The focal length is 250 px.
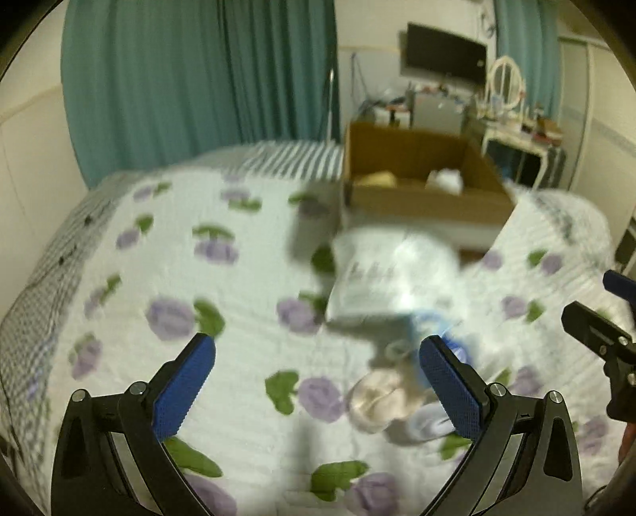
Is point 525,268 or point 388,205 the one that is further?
point 525,268

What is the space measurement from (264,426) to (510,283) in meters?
0.347

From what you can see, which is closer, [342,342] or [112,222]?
[342,342]

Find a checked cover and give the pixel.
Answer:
(28,301)

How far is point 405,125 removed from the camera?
1.420 meters

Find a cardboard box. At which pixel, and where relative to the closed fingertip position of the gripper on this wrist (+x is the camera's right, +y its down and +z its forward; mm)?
[421,198], offset (111, -107, 101)

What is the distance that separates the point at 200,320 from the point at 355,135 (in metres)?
0.345

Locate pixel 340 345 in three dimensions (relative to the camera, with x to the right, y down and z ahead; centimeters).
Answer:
(2.4, 7.5, 22.8)

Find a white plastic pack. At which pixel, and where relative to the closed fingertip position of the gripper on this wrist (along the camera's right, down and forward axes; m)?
(392, 274), offset (0.074, -0.028, 0.099)

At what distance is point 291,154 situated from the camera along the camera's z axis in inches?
19.34

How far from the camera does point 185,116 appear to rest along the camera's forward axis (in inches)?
44.72

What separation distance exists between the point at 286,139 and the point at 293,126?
0.459 ft

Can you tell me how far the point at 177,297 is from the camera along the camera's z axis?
0.622 feet

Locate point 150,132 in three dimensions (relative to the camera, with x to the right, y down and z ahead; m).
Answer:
(-0.844, -0.691, 0.903)

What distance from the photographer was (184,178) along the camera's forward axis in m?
0.354

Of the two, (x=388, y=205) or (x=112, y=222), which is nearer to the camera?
(x=388, y=205)

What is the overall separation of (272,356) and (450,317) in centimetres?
17.9

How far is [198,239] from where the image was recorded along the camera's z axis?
0.843 feet

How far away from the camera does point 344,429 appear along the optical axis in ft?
0.545

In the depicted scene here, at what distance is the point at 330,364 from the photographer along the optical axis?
21.5 centimetres
